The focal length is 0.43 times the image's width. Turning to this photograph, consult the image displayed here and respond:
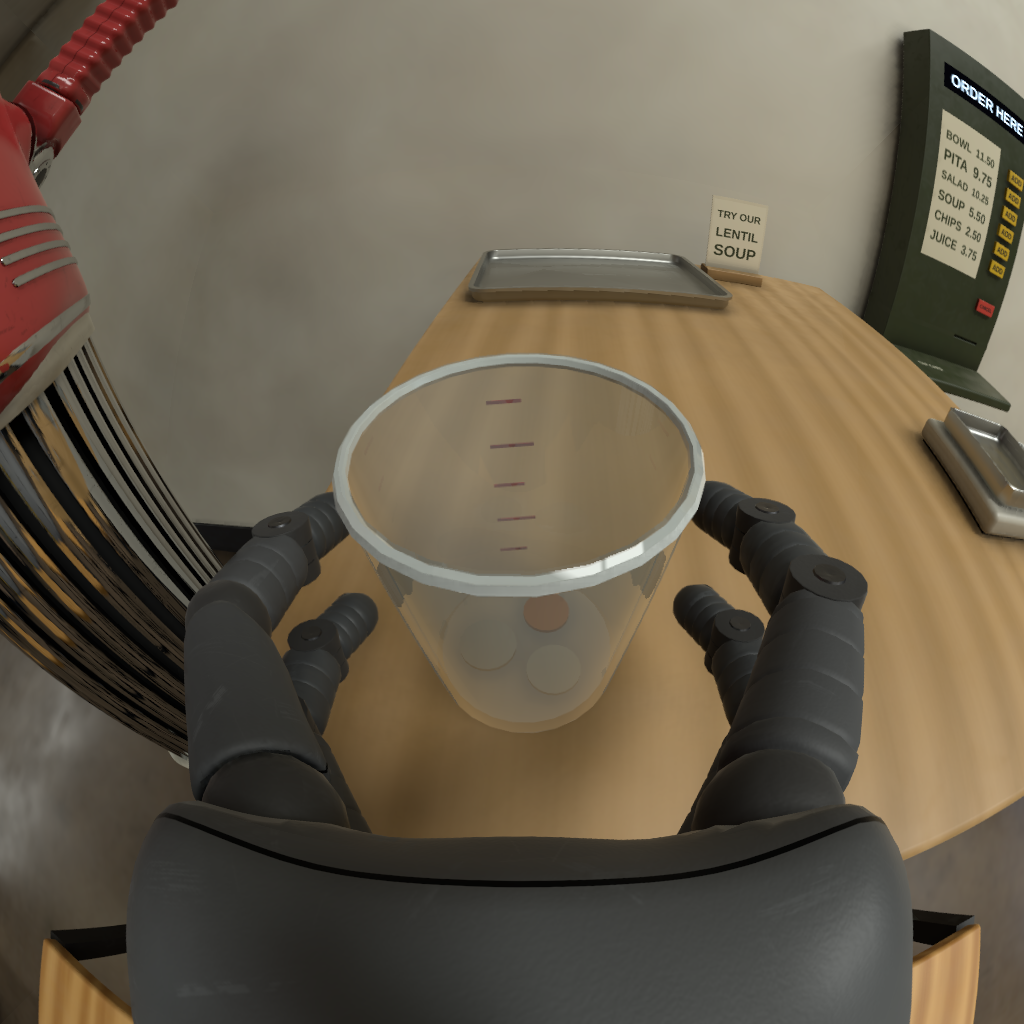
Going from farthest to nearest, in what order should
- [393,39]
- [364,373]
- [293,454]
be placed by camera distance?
[293,454]
[364,373]
[393,39]

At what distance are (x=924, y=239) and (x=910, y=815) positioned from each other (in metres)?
1.007

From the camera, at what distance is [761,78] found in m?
0.428

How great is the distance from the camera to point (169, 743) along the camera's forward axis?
356 millimetres

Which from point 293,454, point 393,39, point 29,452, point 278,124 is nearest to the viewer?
point 29,452

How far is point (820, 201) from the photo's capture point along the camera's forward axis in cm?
57.5

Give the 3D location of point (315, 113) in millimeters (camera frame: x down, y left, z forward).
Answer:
(-784, 386, 555)

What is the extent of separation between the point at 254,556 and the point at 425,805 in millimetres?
113

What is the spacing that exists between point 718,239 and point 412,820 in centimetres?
77.7

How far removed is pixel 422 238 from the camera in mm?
762

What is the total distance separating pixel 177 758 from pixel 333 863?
0.629 meters

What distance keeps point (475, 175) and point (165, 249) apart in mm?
823

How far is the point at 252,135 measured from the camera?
0.571m

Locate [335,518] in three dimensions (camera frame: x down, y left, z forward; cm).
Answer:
(0.2, 5.0, 11.9)

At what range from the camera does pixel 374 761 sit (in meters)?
0.148

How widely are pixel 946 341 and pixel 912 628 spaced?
100.4 cm

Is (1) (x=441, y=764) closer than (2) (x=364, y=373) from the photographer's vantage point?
Yes

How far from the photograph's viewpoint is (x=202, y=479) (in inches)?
52.71

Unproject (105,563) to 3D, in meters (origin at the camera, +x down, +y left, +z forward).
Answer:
(0.040, 0.314, 0.238)

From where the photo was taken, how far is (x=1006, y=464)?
8.49 inches

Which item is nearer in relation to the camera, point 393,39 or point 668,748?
point 668,748

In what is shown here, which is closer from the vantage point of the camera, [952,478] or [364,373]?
[952,478]

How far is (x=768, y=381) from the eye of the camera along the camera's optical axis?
1.129 feet
